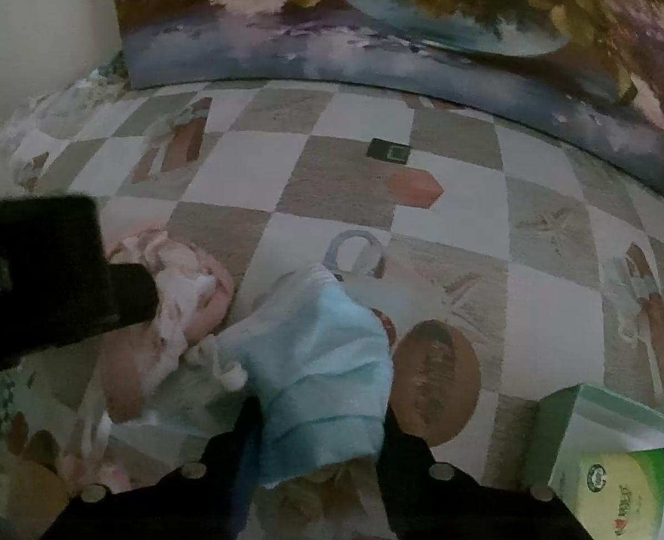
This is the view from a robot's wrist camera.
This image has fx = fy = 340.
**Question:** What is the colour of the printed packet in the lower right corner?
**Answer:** Yellow and green

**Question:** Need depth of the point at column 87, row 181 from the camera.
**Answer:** 213mm

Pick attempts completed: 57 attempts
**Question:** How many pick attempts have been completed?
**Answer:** A total of 57 attempts have been completed.

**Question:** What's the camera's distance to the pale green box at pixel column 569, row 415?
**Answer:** 89mm

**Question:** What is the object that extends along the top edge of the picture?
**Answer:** It is a painting.

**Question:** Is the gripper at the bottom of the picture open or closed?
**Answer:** The gripper is open, with its jaws apart and fabric visible between them.

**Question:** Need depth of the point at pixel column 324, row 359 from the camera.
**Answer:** 104mm

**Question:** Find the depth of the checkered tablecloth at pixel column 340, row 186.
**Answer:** 186mm

